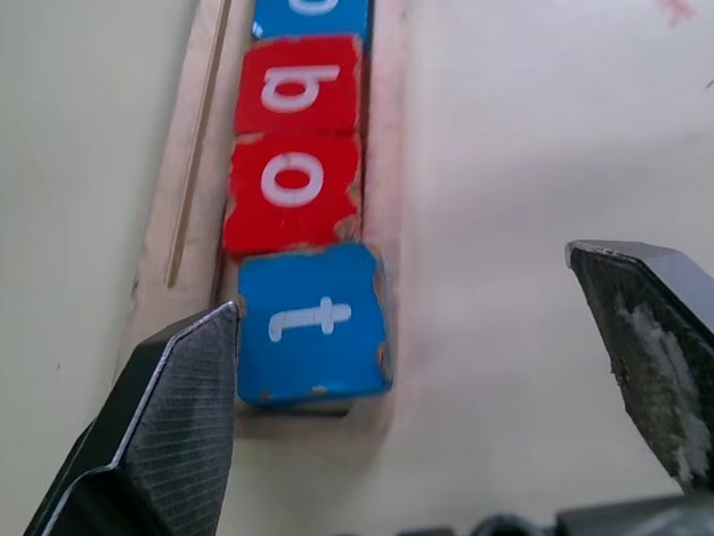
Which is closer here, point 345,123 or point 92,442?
point 92,442

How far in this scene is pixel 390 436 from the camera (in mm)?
113

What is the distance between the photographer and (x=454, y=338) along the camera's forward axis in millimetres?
122

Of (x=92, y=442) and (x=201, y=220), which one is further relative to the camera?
(x=201, y=220)

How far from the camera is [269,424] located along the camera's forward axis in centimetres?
11.2

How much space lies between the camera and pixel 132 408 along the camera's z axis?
66 mm

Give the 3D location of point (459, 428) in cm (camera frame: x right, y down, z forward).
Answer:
(2.2, 3.5, 11.5)

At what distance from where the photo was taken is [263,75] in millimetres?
137

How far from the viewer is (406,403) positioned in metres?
0.116

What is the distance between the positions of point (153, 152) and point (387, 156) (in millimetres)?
62

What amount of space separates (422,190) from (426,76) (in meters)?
0.039

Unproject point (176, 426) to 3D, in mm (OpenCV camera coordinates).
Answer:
(-25, 22, 72)

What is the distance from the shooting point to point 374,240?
5.01 inches

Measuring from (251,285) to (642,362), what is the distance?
7.6 centimetres

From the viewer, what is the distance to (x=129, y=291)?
0.407 ft

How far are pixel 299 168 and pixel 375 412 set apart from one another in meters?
0.059

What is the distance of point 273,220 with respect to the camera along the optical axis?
0.120m

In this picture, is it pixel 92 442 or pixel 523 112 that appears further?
pixel 523 112

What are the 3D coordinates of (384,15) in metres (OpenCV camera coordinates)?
(0.008, -0.074, 0.152)

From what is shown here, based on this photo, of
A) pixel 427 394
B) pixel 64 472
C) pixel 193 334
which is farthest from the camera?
pixel 427 394

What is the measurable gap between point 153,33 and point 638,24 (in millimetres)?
152

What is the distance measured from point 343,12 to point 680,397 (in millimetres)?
125

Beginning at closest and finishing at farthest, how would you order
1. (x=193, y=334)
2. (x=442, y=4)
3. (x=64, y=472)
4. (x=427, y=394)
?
1. (x=64, y=472)
2. (x=193, y=334)
3. (x=427, y=394)
4. (x=442, y=4)
